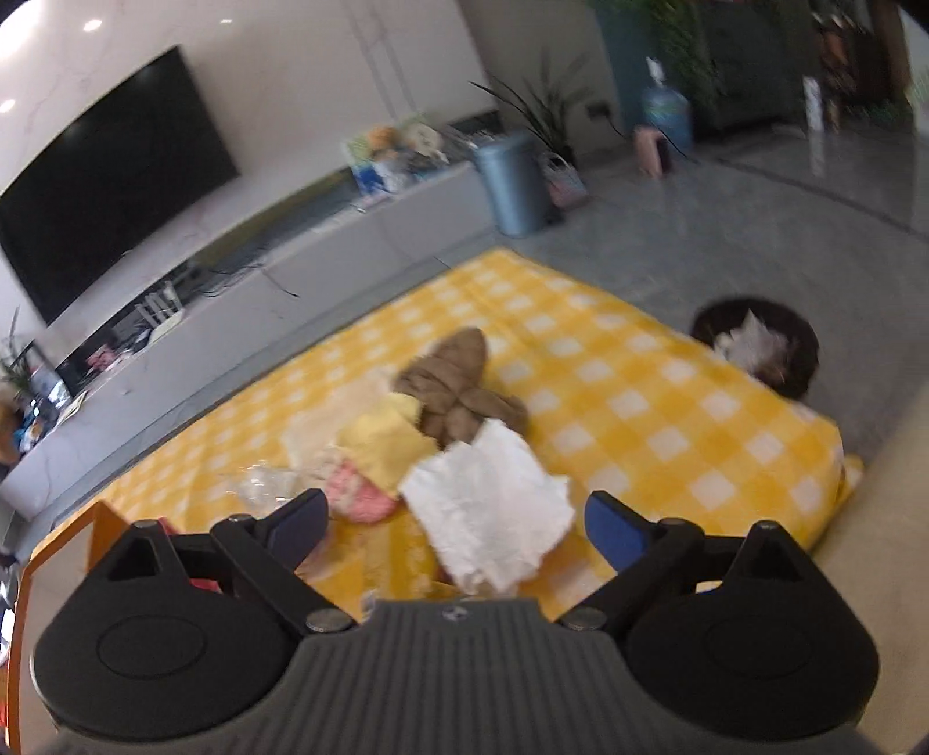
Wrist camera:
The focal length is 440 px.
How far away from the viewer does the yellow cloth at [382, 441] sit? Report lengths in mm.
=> Close to 361 millimeters.
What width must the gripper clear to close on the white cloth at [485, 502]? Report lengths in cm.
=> Looks like 8.7 centimeters.
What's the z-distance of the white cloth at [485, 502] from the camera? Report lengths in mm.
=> The camera is 274 millimeters from the white cloth at [485, 502].
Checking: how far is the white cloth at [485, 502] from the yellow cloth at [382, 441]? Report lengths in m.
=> I get 0.123 meters.
